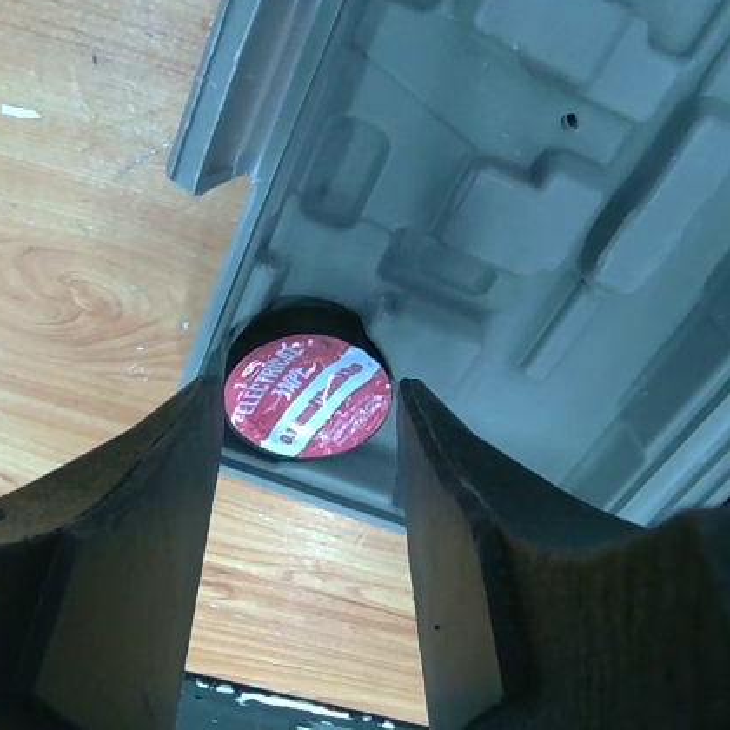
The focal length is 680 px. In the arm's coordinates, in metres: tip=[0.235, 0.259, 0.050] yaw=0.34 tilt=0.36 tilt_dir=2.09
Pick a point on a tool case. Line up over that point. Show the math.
Tool case: pixel (569, 138)
Going straight down, the gripper lands at: (312, 371)
Error right in the image ≈ 0.053 m
Error up in the image ≈ 0.052 m
Image right, in the arm's axes = (cos(yaw), sin(yaw)) = (cos(0.34), sin(0.34)) = (0.943, 0.333)
Image up, in the arm's axes = (-sin(yaw), cos(yaw)) = (-0.333, 0.943)
Move = error right × image right + error up × image up = 0.053 × (0.943, 0.333) + 0.052 × (-0.333, 0.943) = (0.033, 0.067) m
Target = tip + move = (0.235, 0.259) + (0.033, 0.067) = (0.268, 0.326) m
Distance to move = √(0.033² + 0.067²) = 0.075 m
Lined up before the move (within 0.02 m)? 0.075 ≥ 0.02, so no
